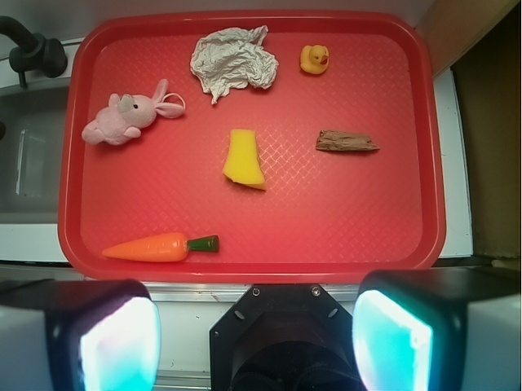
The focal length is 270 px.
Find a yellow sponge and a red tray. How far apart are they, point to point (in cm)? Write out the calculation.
Yellow sponge: at (244, 159), depth ≈ 26.9 cm
Red tray: at (326, 236), depth ≈ 28.9 cm
Gap across the image ≈ 11.9 cm
Depth gap = 28.9 − 26.9 = 2.0 cm
Total distance = √(gap across the image² + depth gap²) = √(11.9² + 2.0²) = 12.1 cm
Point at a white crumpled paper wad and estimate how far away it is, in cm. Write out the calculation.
Pixel: (234, 59)
Opposite edges: (193, 74), (269, 52)
Span in pixels = √((269 − 193)² + (74 − 52)²) = 79 px
True span ≈ 8.7 cm
Depth = focal length × true span / span in pixels = 270 × 8.7 / 79 = 29.7 cm
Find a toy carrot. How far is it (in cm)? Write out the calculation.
Pixel: (159, 247)
Opposite edges: (108, 247), (218, 247)
Span in pixels = 218 − 108 = 110 px
True span ≈ 11.9 cm
Depth = focal length × true span / span in pixels = 270 × 11.9 / 110 = 29.2 cm
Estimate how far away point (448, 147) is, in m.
0.30
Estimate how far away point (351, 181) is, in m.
0.29
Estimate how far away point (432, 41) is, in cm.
28.8
